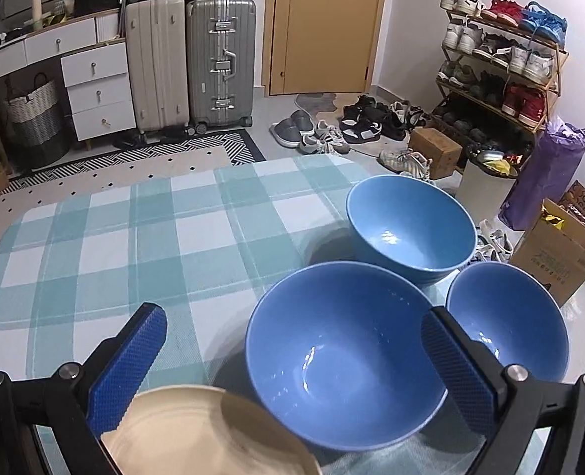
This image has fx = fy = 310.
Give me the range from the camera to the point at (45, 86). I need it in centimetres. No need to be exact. 116 centimetres
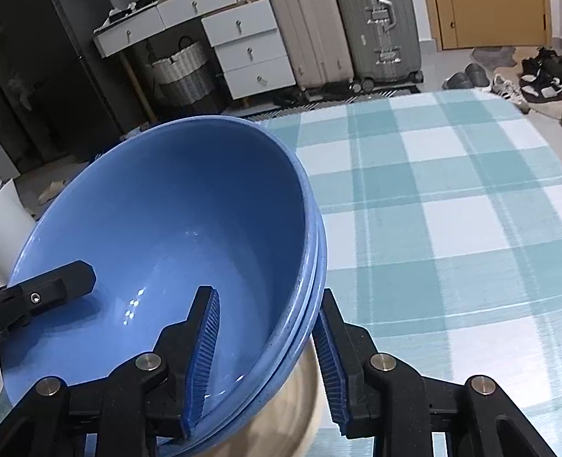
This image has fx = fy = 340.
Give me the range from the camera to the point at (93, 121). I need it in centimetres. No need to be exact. 207 centimetres
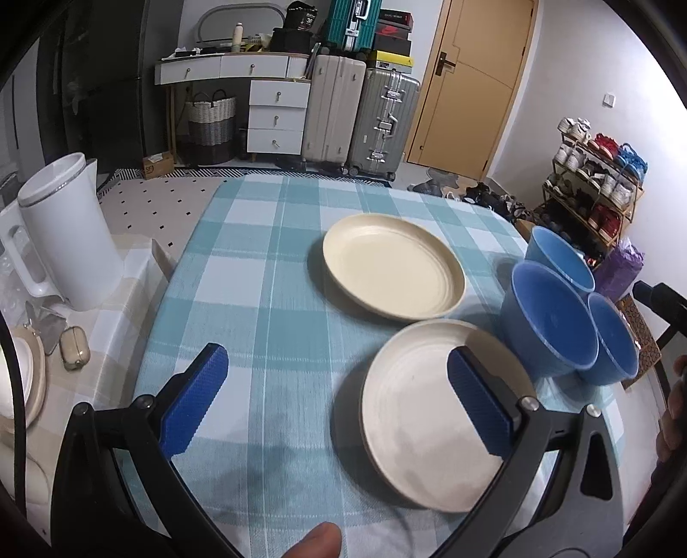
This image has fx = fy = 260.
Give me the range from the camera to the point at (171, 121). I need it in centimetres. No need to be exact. 148 centimetres
